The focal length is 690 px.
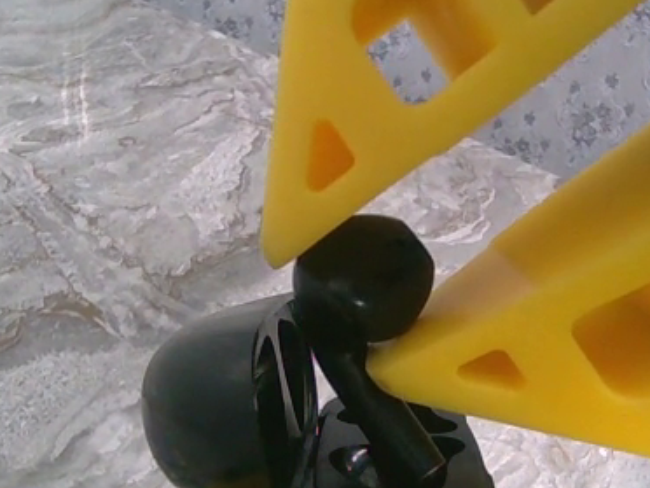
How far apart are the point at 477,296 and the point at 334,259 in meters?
0.016

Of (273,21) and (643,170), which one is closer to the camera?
(643,170)

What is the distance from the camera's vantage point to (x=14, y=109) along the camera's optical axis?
52.8 cm

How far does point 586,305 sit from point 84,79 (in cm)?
58.3

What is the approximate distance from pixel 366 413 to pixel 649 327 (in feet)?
0.102

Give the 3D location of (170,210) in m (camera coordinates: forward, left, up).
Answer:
(0.471, 0.102, 0.021)

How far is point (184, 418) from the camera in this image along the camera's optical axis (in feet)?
0.222

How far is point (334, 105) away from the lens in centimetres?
6.3

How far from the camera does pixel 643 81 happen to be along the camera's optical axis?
632mm

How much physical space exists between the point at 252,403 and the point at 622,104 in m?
0.672

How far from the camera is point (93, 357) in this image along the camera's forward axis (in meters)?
0.360

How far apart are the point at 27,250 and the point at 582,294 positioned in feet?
1.320

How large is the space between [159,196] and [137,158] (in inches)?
1.91

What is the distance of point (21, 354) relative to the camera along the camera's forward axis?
35.4 centimetres

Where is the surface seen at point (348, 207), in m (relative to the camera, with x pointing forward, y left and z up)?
(0.066, -0.002, 0.003)

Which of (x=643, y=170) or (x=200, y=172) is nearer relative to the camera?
(x=643, y=170)

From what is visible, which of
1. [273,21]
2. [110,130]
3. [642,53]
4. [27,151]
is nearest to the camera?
[27,151]

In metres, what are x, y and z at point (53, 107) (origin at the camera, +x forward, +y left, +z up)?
(0.541, 0.203, 0.102)

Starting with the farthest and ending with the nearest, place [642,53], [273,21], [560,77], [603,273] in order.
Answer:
[273,21], [560,77], [642,53], [603,273]

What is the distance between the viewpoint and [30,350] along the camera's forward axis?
356mm

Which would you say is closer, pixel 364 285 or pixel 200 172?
pixel 364 285

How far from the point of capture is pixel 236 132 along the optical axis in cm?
57.1

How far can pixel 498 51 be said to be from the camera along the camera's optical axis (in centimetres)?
5.6
